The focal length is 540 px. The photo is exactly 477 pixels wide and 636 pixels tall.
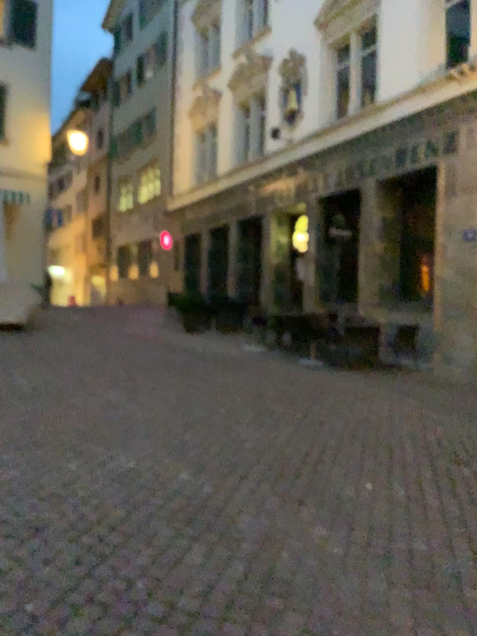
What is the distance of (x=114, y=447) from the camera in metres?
3.93

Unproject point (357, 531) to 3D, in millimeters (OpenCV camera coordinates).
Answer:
(661, 1213, 2955)

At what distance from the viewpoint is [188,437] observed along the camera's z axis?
170 inches

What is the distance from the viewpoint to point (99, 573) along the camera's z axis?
2348 millimetres

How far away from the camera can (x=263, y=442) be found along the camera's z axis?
440 cm

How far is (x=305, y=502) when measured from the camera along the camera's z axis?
10.9 ft

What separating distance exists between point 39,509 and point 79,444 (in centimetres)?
103

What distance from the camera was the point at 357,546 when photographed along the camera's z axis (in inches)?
110

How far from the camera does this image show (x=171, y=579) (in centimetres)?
236

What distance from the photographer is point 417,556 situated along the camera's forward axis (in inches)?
108

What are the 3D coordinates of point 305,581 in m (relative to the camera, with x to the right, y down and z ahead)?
(0.31, 1.22, 2.43)

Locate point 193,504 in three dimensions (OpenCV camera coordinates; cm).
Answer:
(-25, 113, 313)

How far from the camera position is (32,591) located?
7.15ft

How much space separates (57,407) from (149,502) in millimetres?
1990

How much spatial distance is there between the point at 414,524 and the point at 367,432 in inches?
72.4
